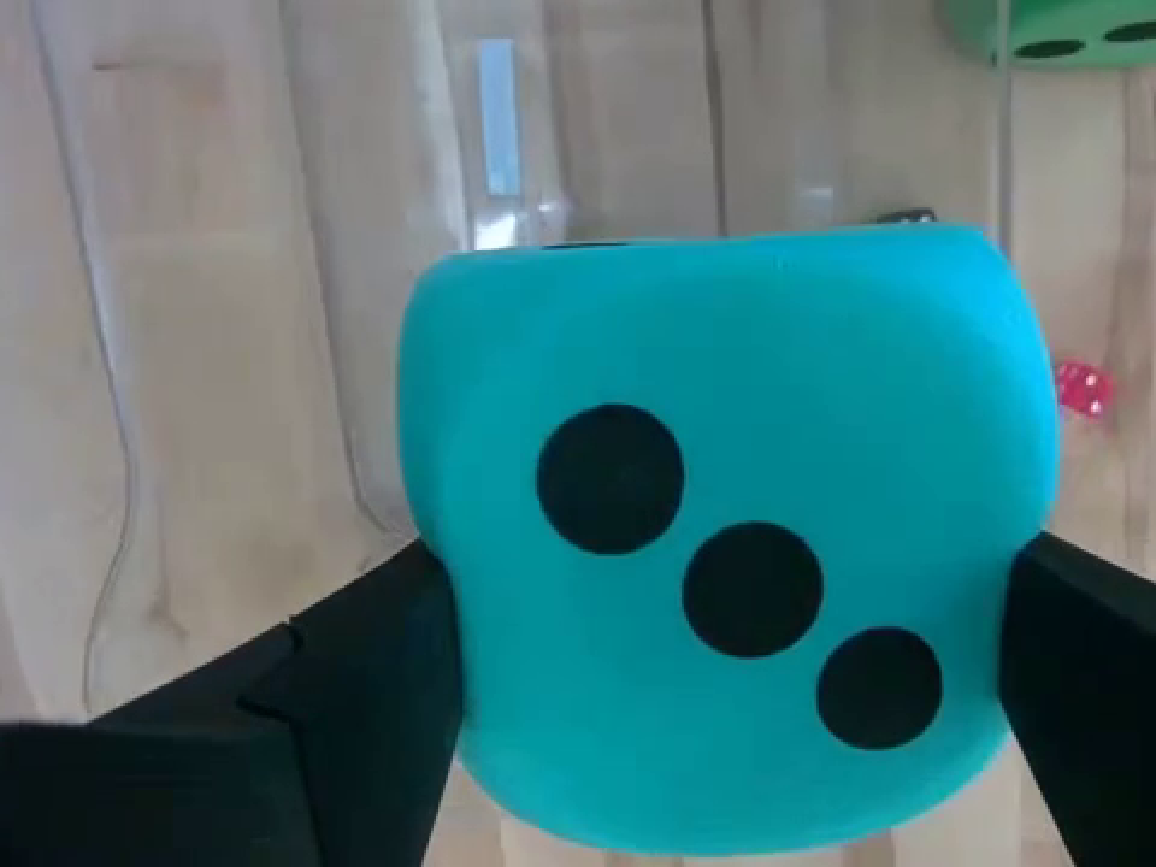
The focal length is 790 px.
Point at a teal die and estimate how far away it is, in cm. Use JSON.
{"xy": [730, 449], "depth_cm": 8.7}
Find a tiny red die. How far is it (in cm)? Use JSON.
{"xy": [1084, 386], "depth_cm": 23.0}
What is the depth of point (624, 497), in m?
0.087
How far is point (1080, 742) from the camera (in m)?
0.081
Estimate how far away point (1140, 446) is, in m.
0.246
